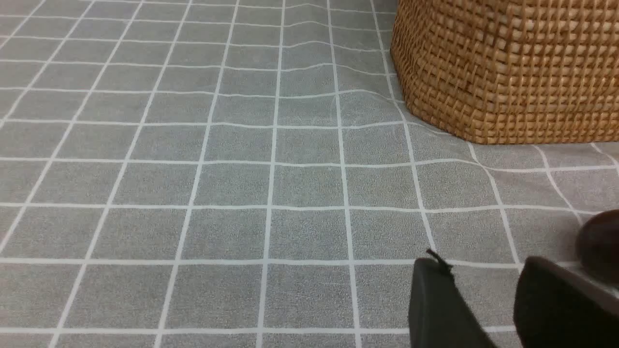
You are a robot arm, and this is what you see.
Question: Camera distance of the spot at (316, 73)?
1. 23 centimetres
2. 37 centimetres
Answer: 2. 37 centimetres

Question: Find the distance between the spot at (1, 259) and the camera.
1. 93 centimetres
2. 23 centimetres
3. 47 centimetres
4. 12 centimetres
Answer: 2. 23 centimetres

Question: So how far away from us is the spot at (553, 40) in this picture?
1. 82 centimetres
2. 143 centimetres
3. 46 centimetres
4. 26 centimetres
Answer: 4. 26 centimetres

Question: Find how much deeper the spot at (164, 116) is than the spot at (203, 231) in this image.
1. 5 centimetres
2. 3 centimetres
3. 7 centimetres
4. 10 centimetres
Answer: 3. 7 centimetres

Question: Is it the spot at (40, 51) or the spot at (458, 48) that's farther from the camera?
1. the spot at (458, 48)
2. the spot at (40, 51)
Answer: 2. the spot at (40, 51)

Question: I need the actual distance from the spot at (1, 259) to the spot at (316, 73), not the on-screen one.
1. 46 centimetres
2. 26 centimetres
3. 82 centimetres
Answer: 2. 26 centimetres

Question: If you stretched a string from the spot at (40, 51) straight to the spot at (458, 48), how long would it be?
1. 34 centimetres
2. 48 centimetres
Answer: 1. 34 centimetres

